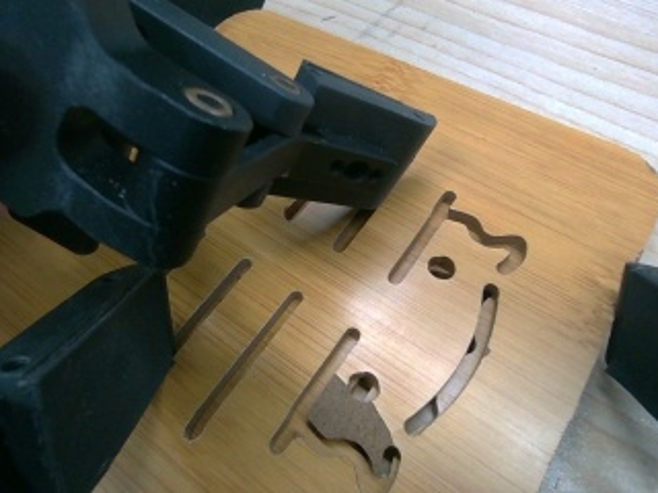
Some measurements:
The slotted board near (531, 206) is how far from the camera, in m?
Roughly 0.096m
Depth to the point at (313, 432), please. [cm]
Roughly 8.0cm
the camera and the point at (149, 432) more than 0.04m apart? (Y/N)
Y
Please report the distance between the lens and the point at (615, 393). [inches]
Roughly 3.7in
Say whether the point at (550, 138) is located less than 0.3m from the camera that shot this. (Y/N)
Y
